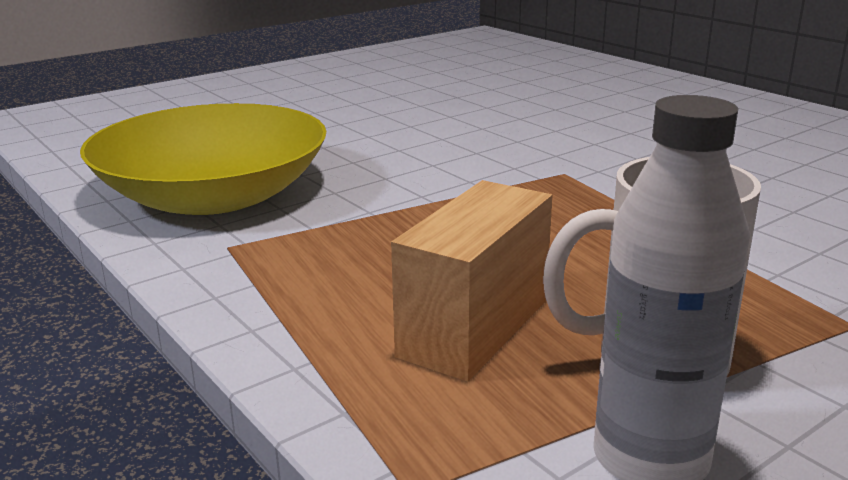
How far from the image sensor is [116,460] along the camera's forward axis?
63.60 inches

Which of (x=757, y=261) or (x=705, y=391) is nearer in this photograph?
(x=705, y=391)

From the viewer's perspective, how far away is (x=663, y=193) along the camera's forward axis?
322mm

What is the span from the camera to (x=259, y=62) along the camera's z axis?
174.52 inches

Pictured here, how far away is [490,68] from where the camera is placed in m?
1.03

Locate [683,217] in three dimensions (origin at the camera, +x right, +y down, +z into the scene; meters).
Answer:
(0.097, -0.008, 0.319)

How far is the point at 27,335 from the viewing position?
202.6cm

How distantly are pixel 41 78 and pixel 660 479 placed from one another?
4.40m

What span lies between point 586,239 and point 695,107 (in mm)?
278

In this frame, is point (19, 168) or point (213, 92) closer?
point (19, 168)

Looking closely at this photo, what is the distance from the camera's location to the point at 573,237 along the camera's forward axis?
1.357 feet

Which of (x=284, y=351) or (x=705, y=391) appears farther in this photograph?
(x=284, y=351)

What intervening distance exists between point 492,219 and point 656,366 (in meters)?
0.14

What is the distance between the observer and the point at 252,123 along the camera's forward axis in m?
0.74

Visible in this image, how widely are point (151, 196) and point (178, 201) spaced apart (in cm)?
1.9

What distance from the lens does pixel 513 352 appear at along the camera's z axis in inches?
18.31

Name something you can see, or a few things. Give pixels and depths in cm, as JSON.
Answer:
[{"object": "block", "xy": [469, 277], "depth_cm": 41.5}, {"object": "bottle", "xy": [672, 298], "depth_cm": 32.8}]

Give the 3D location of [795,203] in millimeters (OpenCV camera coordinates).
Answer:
(282, -28, 649)
